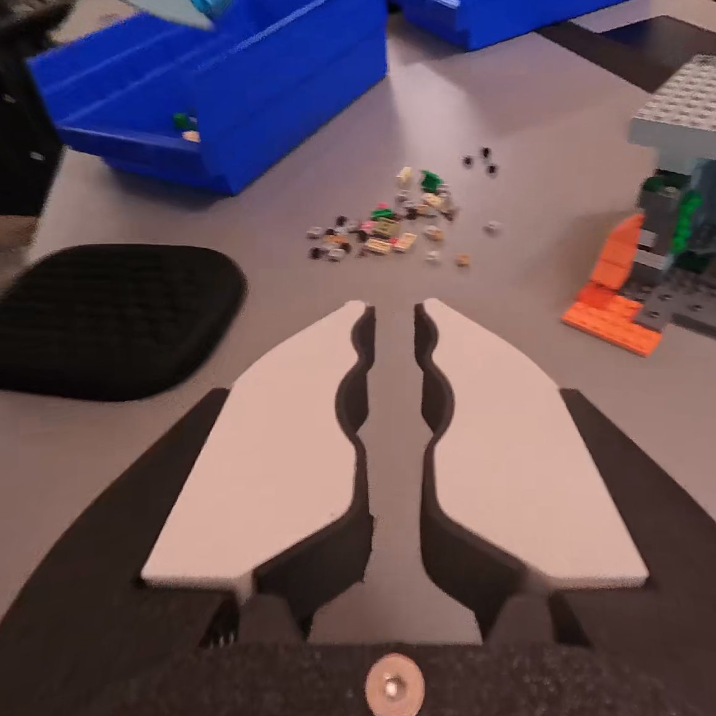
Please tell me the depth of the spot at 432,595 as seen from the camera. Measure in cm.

The camera is 20.0 cm from the spot at 432,595.

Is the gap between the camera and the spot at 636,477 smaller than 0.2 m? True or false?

True.

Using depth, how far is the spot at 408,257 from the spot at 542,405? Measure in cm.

About 26.1 cm.

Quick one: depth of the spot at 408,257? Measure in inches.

It's about 13.3 in away.

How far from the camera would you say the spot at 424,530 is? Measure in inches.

Estimated at 3.0 in.

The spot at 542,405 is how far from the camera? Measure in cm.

About 8.9 cm.

